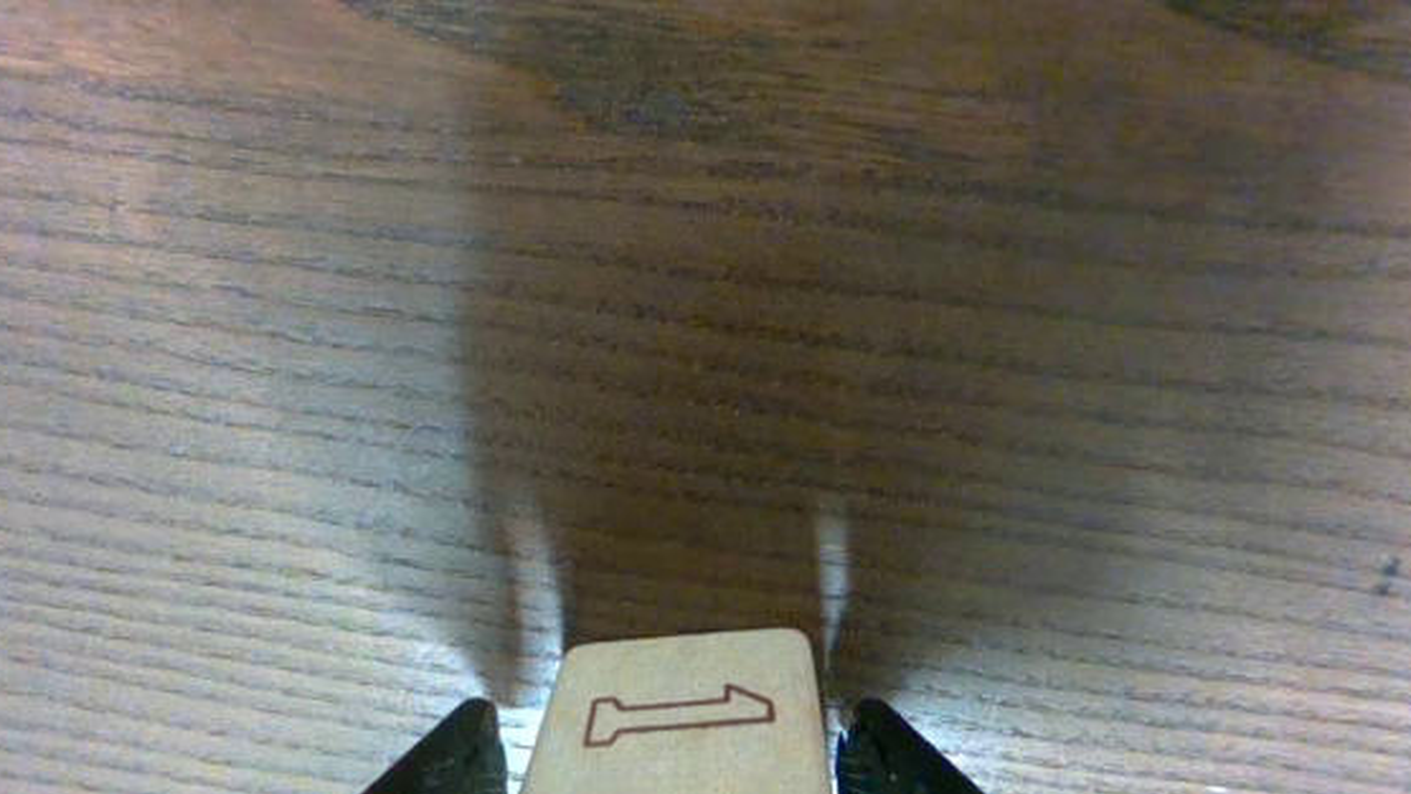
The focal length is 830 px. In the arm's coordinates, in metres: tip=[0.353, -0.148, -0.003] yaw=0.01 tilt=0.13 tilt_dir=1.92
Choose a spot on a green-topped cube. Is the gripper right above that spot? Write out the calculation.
Green-topped cube: at (671, 747)
Going straight down, the gripper lands at: (654, 748)
Offset right in the image ~ 0.002 m
Offset up in the image ~ 0.009 m
Image right, in the arm's axes = (cos(yaw), sin(yaw)) = (cos(0.01), sin(0.01)) = (1.000, 0.010)
Image up, in the arm's axes = (-sin(yaw), cos(yaw)) = (-0.010, 1.000)
Move = offset right * image right + offset up * image up = 0.002 * (1.000, 0.010) + 0.009 * (-0.010, 1.000) = (0.002, 0.009) m
Target = tip + move = (0.353, -0.148) + (0.002, 0.009) = (0.355, -0.139) m
Length of the move = sqrt(0.002**2 + 0.009**2) = 0.009 m
Lined up (within 0.02 m)? 0.009 < 0.02, so yes
